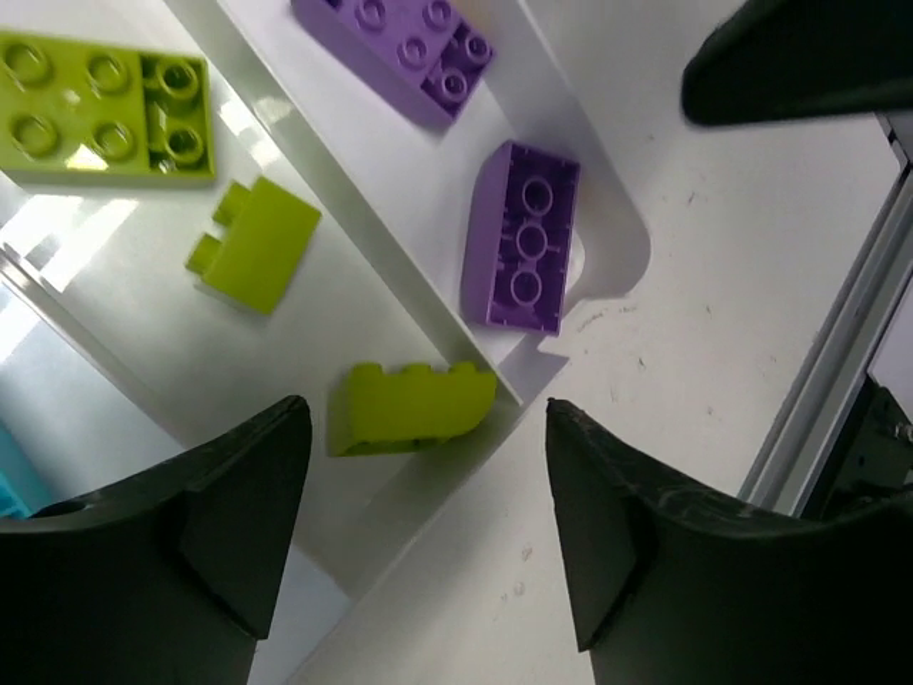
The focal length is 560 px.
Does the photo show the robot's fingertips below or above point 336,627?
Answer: In the photo, the robot's fingertips are above point 336,627.
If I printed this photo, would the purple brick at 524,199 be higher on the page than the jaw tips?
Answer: Yes.
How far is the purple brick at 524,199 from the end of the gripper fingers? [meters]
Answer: About 0.088 m from the purple brick at 524,199.
